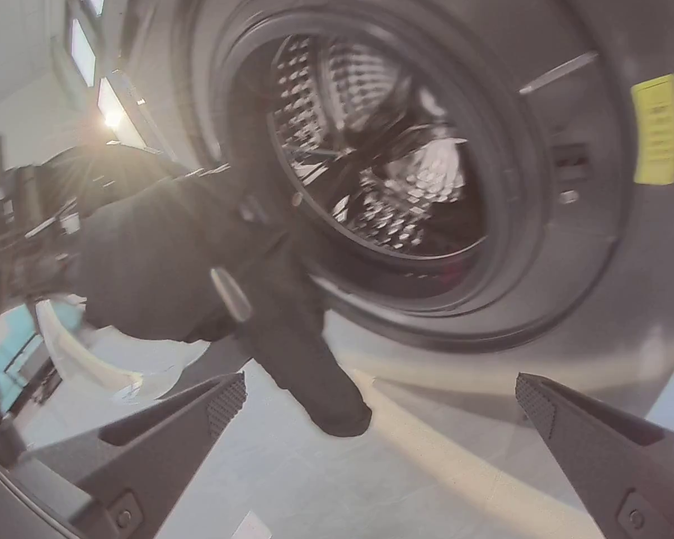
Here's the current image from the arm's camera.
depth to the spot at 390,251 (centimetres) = 39.7
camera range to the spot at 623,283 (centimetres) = 13.7
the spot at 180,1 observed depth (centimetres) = 17.8
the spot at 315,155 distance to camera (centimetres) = 58.1
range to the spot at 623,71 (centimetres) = 6.9
